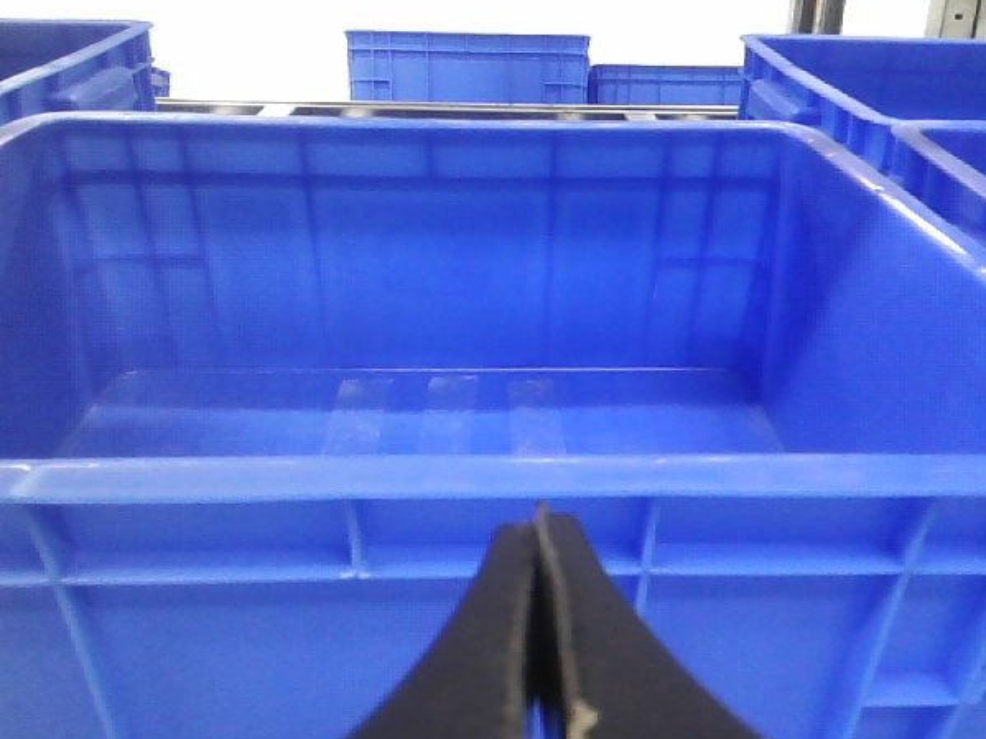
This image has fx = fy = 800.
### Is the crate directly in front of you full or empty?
It looks empty.

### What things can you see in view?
You can see several blue plastic crates, metal rails or posts in the background, and the dark fingers of your gripper.

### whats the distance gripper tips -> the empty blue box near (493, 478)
5.7 cm

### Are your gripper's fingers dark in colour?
Yes, your gripper's fingers are black or dark grey.

